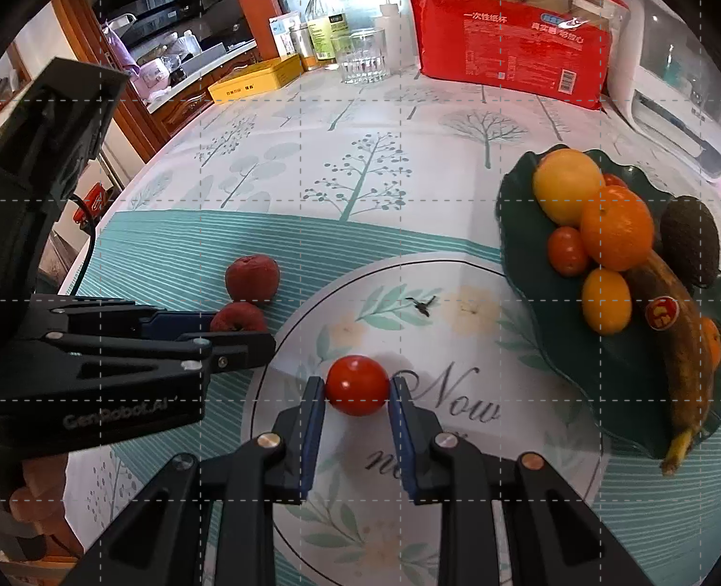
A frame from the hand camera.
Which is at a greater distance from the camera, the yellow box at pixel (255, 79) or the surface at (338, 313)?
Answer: the yellow box at pixel (255, 79)
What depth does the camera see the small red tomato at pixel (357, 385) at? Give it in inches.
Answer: 4 in
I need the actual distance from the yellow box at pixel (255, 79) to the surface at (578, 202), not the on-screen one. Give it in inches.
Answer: 22 in
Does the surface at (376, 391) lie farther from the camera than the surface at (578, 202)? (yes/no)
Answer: no
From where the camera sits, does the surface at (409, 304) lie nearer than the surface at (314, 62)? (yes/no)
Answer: yes
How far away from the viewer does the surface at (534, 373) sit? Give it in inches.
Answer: 5 in
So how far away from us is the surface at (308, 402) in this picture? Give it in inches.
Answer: 4 in
